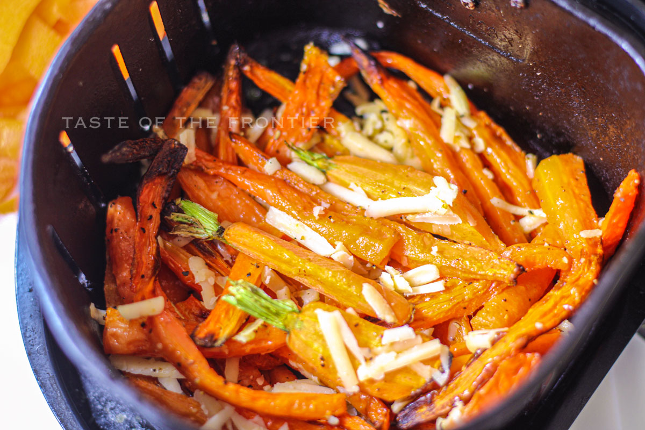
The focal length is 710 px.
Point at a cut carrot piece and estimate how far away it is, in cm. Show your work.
Pixel: (619, 213)
Endpoints: (605, 259), (635, 170)
Apparent size = √((635 − 605)² + (259 − 170)²) = 94 px
True size ≈ 3.4 cm
Distance = focal length × true size ÷ apparent size = 710 × 3.4 ÷ 94 = 25.7 cm
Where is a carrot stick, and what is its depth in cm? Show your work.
Pixel: (302, 209)
Endpoints: (198, 155), (389, 250)
Apparent size = √((389 − 198)² + (250 − 155)²) = 213 px
True size ≈ 8.1 cm
Distance = focal length × true size ÷ apparent size = 710 × 8.1 ÷ 213 = 27.0 cm
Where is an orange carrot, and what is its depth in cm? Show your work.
Pixel: (229, 391)
Endpoints: (152, 338), (339, 414)
Apparent size = √((339 − 152)² + (414 − 338)²) = 202 px
True size ≈ 6.7 cm
Distance = focal length × true size ÷ apparent size = 710 × 6.7 ÷ 202 = 23.5 cm
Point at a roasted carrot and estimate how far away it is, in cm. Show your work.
Pixel: (320, 348)
Endpoints: (231, 287), (415, 390)
Apparent size = √((415 − 231)² + (390 − 287)²) = 211 px
True size ≈ 7.1 cm
Distance = focal length × true size ÷ apparent size = 710 × 7.1 ÷ 211 = 23.9 cm
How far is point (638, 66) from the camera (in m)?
0.244
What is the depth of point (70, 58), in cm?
24.1
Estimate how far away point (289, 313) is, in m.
0.244
